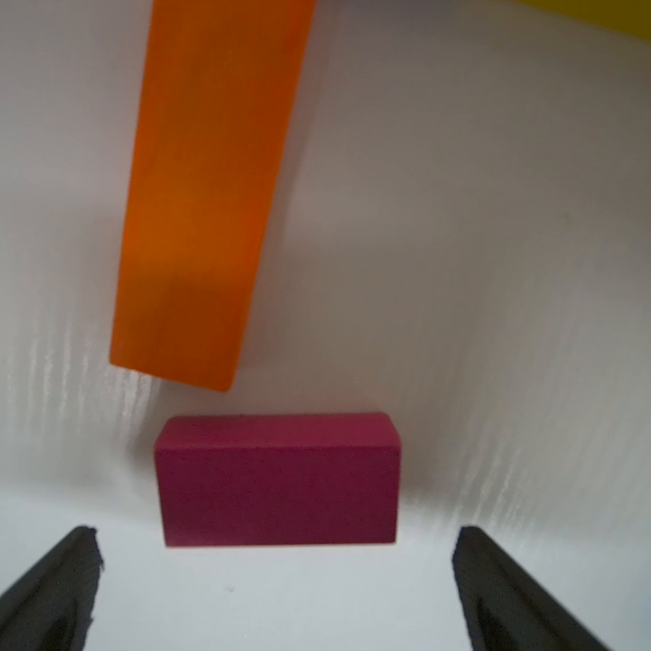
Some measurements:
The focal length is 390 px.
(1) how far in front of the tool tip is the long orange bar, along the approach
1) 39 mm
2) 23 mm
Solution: 2)
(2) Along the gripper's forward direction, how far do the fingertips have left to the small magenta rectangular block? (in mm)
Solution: 9 mm
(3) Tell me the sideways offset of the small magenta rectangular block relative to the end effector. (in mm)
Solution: 1 mm right
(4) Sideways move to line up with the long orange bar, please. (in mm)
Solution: 15 mm left
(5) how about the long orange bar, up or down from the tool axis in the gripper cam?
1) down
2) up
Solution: 2)
